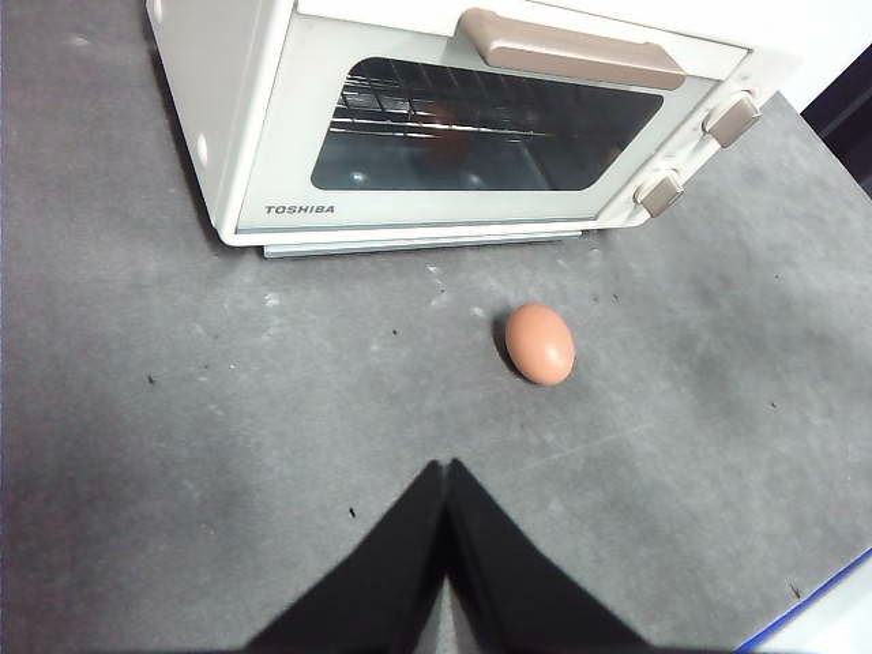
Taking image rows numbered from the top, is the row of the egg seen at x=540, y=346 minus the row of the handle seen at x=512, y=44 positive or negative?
positive
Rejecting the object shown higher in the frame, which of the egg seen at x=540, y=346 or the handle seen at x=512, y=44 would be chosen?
the egg
